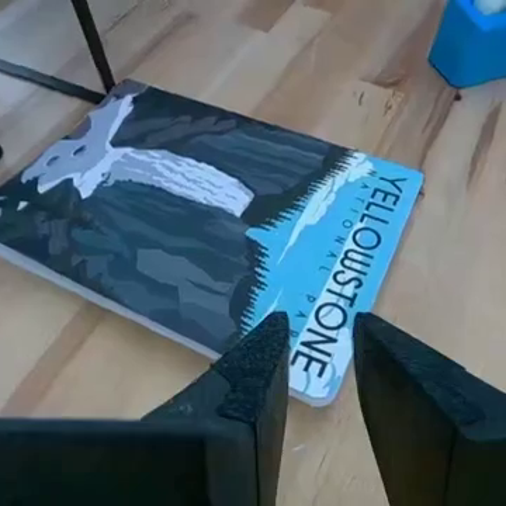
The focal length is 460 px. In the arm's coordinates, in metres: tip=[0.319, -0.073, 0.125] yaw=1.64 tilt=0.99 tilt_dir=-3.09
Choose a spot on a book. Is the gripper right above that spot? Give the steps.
Book: at (200, 217)
Going straight down, the gripper lands at: (285, 457)
Error right in the picture ~ -0.046 m
Error up in the picture ~ 0.116 m
Picture right, in the arm's axes = (cos(yaw), sin(yaw)) = (cos(1.64), sin(1.64)) = (-0.069, 0.998)
Picture up, in the arm's axes = (-sin(yaw), cos(yaw)) = (-0.998, -0.069)
Move = error right * picture right + error up * picture up = -0.046 * (-0.069, 0.998) + 0.116 * (-0.998, -0.069) = (-0.113, -0.054) m
New position = tip + move = (0.319, -0.073) + (-0.113, -0.054) = (0.206, -0.127) m
Distance to move = sqrt((-0.113)**2 + (-0.054)**2) = 0.125 m
Lined up (within 0.02 m)? 0.125 >= 0.02, so no
